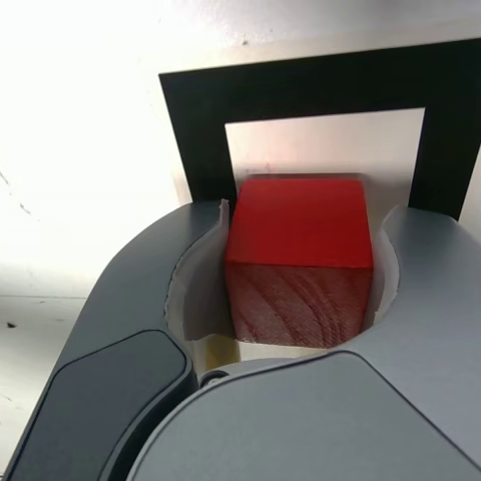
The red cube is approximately 39mm in width.
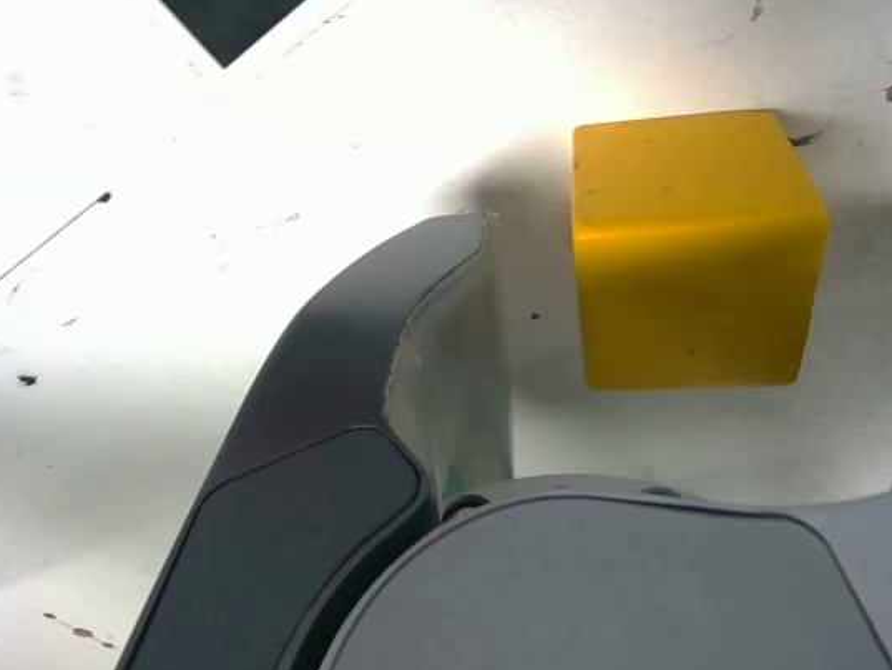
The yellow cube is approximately 39mm in width.
